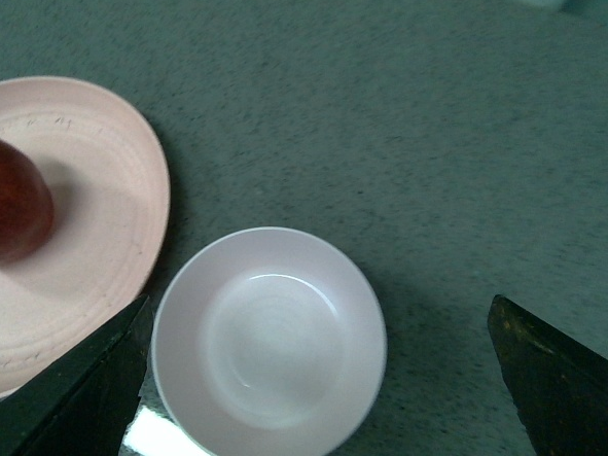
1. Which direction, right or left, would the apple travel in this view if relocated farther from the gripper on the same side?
left
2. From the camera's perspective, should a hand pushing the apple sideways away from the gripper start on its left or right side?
right
